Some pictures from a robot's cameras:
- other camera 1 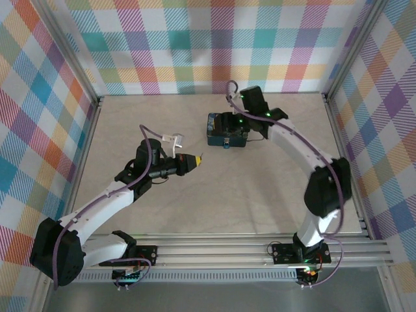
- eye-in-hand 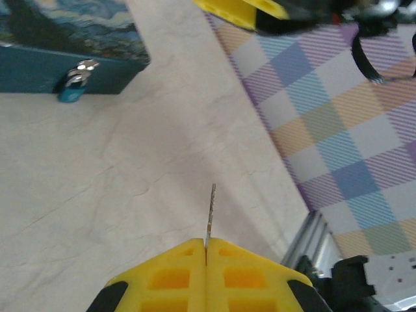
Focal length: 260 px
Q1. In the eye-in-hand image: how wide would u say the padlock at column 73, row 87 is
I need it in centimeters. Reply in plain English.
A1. A gripper closing on the padlock at column 73, row 87 needs an opening of about 2.6 centimetres.

